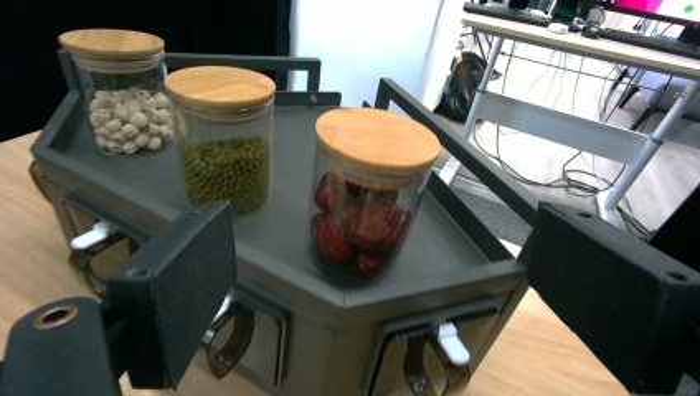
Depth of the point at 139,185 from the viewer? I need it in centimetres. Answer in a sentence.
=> The range from the camera to the point at 139,185 is 26.9cm.
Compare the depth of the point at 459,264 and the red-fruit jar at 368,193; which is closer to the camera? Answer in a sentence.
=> Of the point at 459,264 and the red-fruit jar at 368,193, the lower depth value goes to the red-fruit jar at 368,193.
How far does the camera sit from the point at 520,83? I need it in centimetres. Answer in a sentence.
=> Looking through the camera, the point at 520,83 is about 239.1cm away.
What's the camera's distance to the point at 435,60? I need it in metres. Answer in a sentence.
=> From where the picture was taken, the point at 435,60 is about 1.789m away.
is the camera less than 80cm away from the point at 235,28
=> no
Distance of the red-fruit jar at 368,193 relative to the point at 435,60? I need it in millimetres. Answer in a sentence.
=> The red-fruit jar at 368,193 lies at a distance from the point at 435,60 of about 1801mm.
